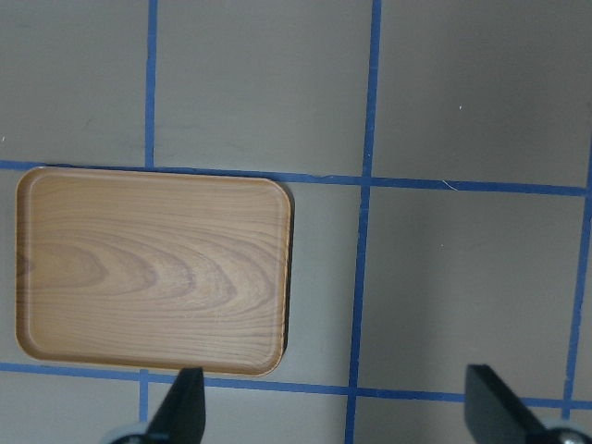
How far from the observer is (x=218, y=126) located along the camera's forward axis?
479 millimetres

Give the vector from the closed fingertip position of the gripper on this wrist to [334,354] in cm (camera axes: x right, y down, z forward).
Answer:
(2.9, 9.3, 33.3)

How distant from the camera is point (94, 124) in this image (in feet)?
1.590

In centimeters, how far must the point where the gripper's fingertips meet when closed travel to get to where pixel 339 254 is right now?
32.7

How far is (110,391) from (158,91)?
0.354 m

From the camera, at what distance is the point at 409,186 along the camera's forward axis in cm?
47.6

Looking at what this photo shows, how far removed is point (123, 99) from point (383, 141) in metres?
0.294

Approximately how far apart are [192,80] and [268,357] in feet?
1.066

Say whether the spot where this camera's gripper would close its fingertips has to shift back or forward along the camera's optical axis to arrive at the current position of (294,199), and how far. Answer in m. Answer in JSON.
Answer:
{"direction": "forward", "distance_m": 0.322}

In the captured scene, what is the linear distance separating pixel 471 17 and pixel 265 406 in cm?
49.1

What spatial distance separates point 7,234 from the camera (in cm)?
49.7

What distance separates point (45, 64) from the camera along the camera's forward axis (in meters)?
0.482

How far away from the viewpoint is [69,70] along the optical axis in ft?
1.578

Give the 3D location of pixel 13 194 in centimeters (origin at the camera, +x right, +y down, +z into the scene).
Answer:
(-32.9, -3.3, 49.3)

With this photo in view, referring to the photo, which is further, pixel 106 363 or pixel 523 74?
pixel 106 363

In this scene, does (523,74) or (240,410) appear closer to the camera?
(523,74)

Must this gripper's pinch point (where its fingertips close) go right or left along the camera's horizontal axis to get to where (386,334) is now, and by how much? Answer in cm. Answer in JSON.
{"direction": "right", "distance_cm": 8.7}

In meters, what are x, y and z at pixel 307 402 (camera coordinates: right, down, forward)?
(0.010, 0.208, 0.498)

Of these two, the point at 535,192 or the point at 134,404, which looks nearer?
the point at 535,192

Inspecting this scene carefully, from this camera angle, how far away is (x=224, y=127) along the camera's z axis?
1.572 ft

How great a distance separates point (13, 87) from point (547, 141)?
0.598 meters

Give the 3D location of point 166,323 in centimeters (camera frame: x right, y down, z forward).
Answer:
(-15.3, 11.5, 49.7)

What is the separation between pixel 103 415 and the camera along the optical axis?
510 mm

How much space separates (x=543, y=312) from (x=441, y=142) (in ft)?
0.728

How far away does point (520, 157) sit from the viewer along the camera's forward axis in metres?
0.469
